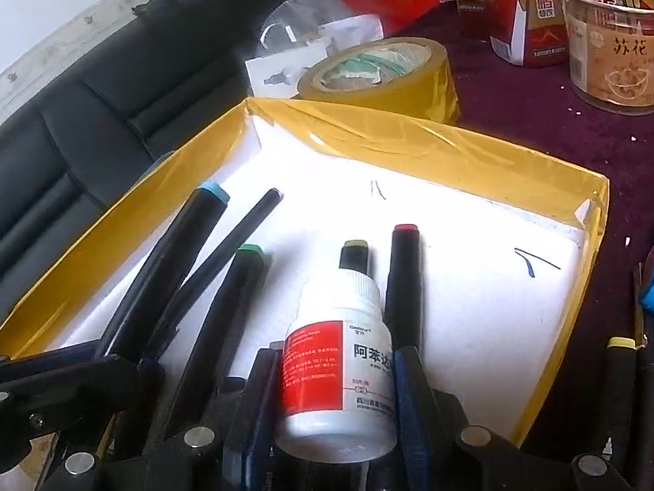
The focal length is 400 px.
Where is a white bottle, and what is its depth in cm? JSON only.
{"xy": [337, 376], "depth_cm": 10.2}
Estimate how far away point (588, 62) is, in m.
0.215
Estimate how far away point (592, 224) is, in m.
0.133
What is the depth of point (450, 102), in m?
0.248
